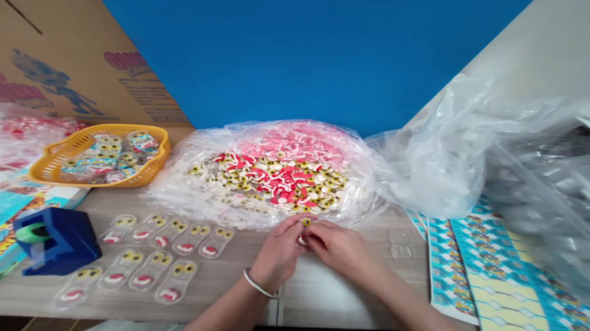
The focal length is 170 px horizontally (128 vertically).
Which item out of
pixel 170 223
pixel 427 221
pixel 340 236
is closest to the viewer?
pixel 340 236

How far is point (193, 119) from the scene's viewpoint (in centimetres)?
42.5

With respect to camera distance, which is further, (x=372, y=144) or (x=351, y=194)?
(x=372, y=144)

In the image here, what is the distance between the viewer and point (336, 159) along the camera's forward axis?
16.27 inches

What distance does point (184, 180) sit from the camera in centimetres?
38.6

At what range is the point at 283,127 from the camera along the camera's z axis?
0.440 m

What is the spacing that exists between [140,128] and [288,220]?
0.499 m

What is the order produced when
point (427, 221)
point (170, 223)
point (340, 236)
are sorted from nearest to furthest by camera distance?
point (340, 236) < point (170, 223) < point (427, 221)

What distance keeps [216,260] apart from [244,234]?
82 millimetres

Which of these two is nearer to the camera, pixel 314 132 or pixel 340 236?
pixel 340 236

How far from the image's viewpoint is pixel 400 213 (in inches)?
15.95

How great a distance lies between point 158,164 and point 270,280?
1.369 feet

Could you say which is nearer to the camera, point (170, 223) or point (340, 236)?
point (340, 236)

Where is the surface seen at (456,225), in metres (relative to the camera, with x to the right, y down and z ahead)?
(0.385, 0.192, 0.398)

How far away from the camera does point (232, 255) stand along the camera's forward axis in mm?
321

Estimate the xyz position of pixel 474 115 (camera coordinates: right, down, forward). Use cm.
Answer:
(49.4, -18.3, 48.6)

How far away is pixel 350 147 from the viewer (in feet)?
1.394

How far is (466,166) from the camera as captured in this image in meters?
0.424

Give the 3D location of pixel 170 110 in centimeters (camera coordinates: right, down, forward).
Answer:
(-38.0, -22.1, 50.0)

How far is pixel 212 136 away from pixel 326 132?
291 millimetres

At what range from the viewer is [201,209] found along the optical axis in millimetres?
346

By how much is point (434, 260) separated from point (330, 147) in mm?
386

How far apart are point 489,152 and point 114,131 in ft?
3.220
